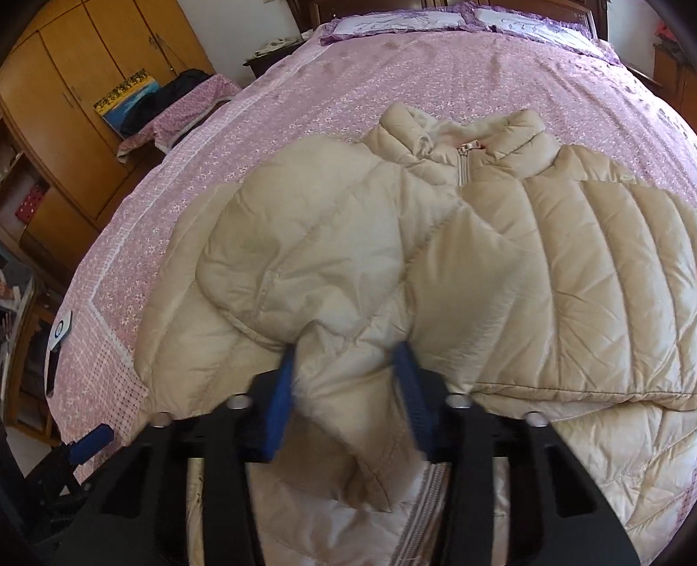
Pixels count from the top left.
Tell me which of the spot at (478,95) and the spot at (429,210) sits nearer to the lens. Going with the spot at (429,210).
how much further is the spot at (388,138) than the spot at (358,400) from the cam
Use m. Something like 0.117 m.
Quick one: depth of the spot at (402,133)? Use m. The depth is 0.213 m.
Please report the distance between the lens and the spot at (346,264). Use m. It's roughly 0.110 m from the lens.
